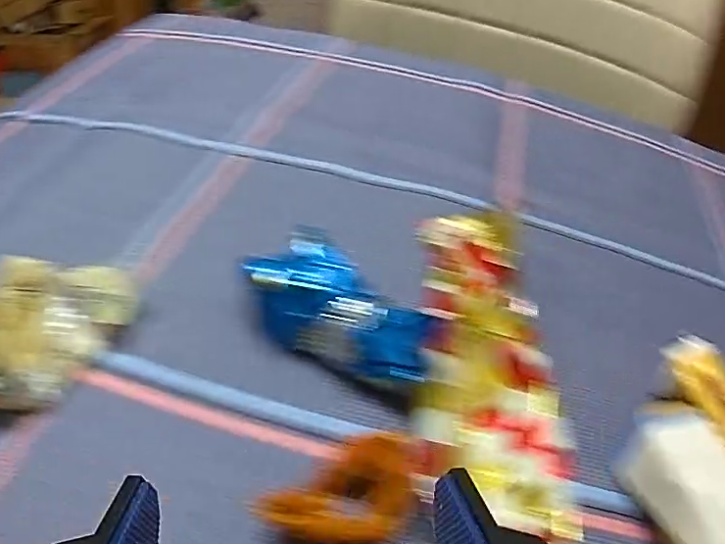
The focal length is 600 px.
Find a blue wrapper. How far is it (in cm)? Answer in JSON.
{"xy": [320, 307], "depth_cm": 21.5}
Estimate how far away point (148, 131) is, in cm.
34.3
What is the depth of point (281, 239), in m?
0.278
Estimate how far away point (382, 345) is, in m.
0.202
